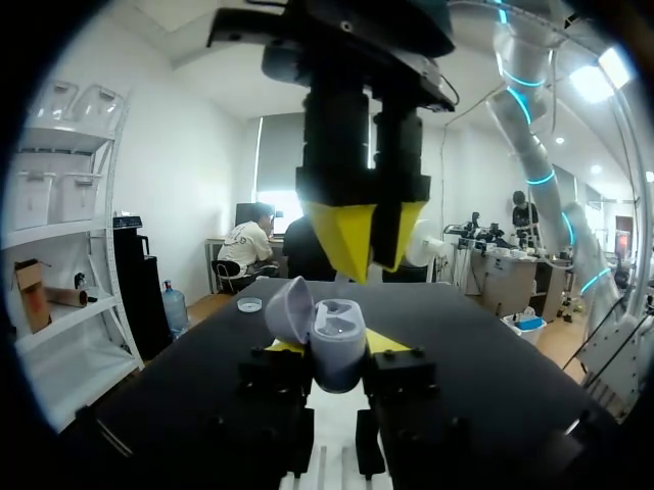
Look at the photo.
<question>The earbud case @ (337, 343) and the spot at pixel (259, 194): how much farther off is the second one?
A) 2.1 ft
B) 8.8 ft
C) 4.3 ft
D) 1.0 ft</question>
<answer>B</answer>
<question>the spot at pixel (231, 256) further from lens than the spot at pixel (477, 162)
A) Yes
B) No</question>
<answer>B</answer>
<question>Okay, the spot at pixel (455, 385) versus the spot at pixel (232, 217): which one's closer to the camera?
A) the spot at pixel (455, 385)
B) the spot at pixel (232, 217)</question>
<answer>A</answer>
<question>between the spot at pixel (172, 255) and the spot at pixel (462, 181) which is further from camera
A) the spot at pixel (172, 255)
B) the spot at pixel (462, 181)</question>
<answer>B</answer>
